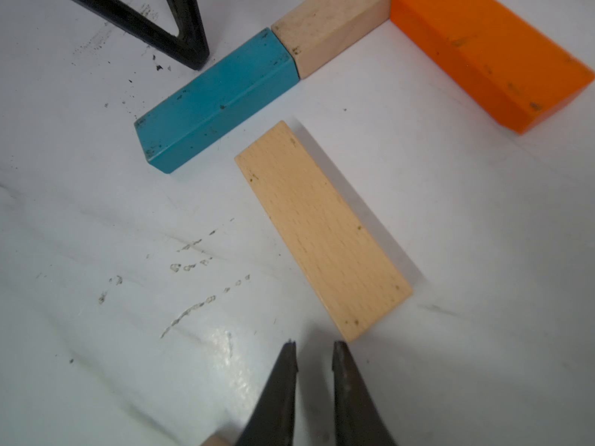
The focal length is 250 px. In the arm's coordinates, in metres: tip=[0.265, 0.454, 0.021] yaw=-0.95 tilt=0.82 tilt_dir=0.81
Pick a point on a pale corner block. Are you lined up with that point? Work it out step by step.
Pale corner block: at (324, 25)
Spot straight below the gripper: (316, 356)
Offset right in the picture ≈ 0.008 m
Offset up in the picture ≈ 0.144 m
Picture right, in the arm's axes = (cos(yaw), sin(yaw)) = (cos(-0.95), sin(-0.95)) = (0.582, -0.813)
Picture up, in the arm's axes = (-sin(yaw), cos(yaw)) = (0.813, 0.582)
Move = offset right × picture right + offset up × picture up = 0.008 × (0.582, -0.813) + 0.144 × (0.813, 0.582) = (0.122, 0.077) m
Goal = tip + move = (0.265, 0.454) + (0.122, 0.077) = (0.387, 0.531) m
Distance to move = √(0.122² + 0.077²) = 0.144 m
Lined up (within 0.02 m)? 0.144 ≥ 0.02, so no
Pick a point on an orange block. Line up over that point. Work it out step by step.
Orange block: at (521, 77)
Spot straight below the gripper: (316, 356)
Offset right in the picture ≈ 0.088 m
Offset up in the picture ≈ 0.098 m
Picture right, in the arm's axes = (cos(yaw), sin(yaw)) = (cos(-0.95), sin(-0.95)) = (0.582, -0.813)
Picture up, in the arm's axes = (-sin(yaw), cos(yaw)) = (0.813, 0.582)
Move = offset right × picture right + offset up × picture up = 0.088 × (0.582, -0.813) + 0.098 × (0.813, 0.582) = (0.131, -0.015) m
Goal = tip + move = (0.265, 0.454) + (0.131, -0.015) = (0.396, 0.439) m
Distance to move = √(0.131² + (-0.015)²) = 0.132 m
Lined up before the move (within 0.02 m)? 0.132 ≥ 0.02, so no
